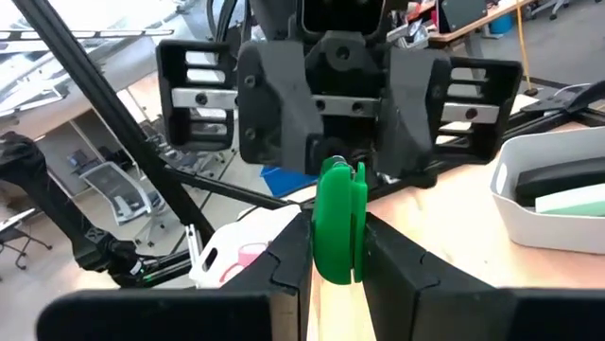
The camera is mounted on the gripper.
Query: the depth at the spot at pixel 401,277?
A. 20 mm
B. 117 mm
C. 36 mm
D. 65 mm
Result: D. 65 mm
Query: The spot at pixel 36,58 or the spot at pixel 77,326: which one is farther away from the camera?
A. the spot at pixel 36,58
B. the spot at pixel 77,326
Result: A. the spot at pixel 36,58
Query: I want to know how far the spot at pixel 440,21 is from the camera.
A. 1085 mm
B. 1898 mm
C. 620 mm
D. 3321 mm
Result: B. 1898 mm
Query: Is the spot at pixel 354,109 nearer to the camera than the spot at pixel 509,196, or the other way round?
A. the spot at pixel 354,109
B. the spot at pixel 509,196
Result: A. the spot at pixel 354,109
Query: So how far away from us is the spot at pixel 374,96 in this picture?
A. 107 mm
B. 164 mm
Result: B. 164 mm
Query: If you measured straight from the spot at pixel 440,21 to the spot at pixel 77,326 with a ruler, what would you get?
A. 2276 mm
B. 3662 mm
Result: A. 2276 mm
